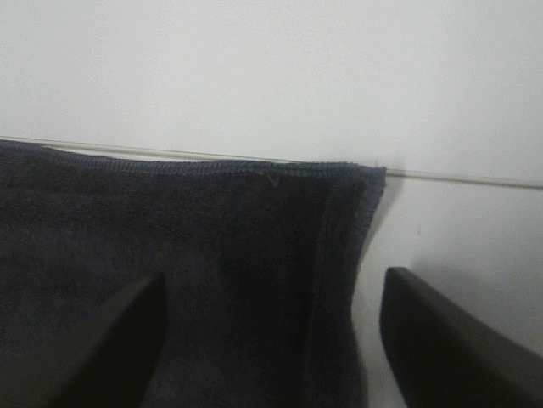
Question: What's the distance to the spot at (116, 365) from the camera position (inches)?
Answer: 3 in

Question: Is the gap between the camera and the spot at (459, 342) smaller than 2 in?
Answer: no

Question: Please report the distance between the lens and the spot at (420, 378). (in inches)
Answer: 4 in

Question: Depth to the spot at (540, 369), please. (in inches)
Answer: 3 in

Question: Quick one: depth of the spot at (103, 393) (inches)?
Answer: 3 in

